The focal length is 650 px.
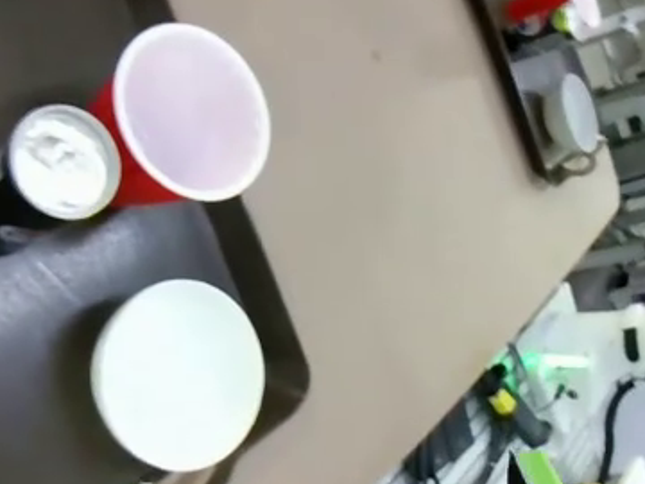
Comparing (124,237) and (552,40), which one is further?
(552,40)

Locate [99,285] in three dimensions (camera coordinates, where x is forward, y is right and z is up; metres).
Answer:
(0.402, -0.144, -0.029)

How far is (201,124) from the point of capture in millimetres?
379

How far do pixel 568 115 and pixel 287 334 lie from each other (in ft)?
1.880

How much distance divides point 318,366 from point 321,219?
125 millimetres

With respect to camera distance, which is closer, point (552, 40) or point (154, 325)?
point (154, 325)

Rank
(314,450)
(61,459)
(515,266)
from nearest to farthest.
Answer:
(61,459), (314,450), (515,266)

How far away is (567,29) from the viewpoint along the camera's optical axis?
0.814 meters

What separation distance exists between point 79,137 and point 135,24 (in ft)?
0.663

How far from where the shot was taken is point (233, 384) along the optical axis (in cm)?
41.1

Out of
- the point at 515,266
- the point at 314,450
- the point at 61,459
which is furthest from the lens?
the point at 515,266

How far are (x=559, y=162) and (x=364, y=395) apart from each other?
48.3cm

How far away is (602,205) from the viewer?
975mm

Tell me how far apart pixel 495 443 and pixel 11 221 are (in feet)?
2.758

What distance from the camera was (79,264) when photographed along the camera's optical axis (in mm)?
394

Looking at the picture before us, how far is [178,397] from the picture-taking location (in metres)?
0.383

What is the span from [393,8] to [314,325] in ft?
1.154

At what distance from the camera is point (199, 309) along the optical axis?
1.326 feet

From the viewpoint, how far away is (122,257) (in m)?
0.417

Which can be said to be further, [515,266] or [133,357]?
[515,266]

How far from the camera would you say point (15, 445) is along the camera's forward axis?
1.128 ft

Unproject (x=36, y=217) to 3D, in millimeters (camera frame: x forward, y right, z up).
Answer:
(269, -127, 11)

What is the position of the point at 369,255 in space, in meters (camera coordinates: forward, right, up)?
(0.596, 0.044, -0.012)
